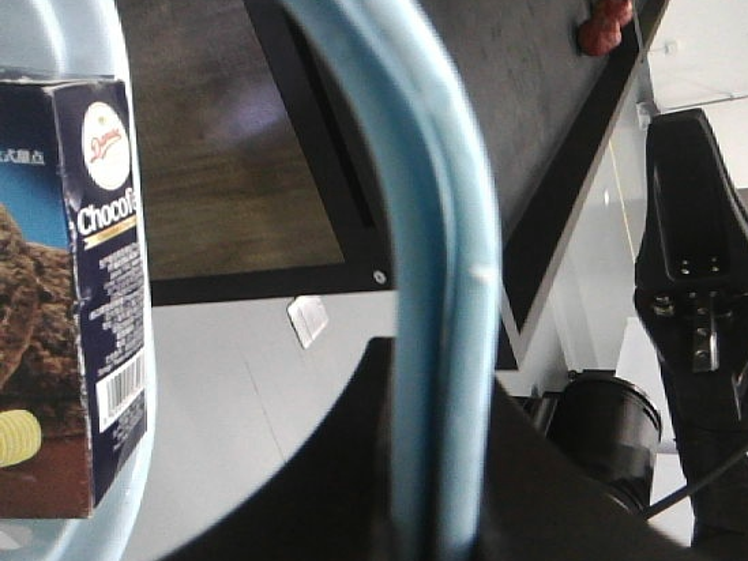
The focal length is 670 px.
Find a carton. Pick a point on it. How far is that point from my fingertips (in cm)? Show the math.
Where the fingertips would meet: pixel (421, 380), depth ≈ 12.0 cm
Carton: pixel (74, 420), depth ≈ 20.3 cm
Forward = object depth − fingertip depth = 20.3 − 12.0 = 8.3 cm
Right of the fingertips ≈ -10.4 cm
Down from the fingertips ≈ 3.2 cm
Straight-line distance = √(forward² + right² + down²) = √(8.3² + (-10.4)² + 3.2²) = 13.7 cm
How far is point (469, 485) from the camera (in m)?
0.073
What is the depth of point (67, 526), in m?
0.219
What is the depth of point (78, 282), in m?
0.191
